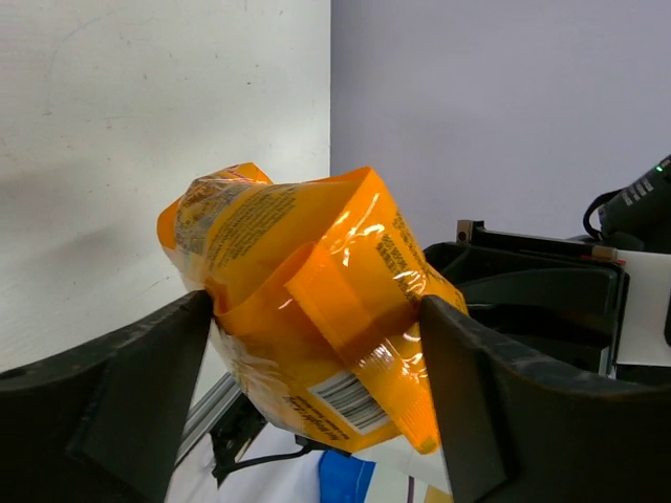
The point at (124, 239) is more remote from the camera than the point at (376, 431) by 16cm.
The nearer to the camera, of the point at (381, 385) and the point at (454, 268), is the point at (381, 385).
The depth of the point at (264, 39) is 41cm.
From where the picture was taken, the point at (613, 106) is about 50cm away.
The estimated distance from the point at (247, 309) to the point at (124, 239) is 23cm.
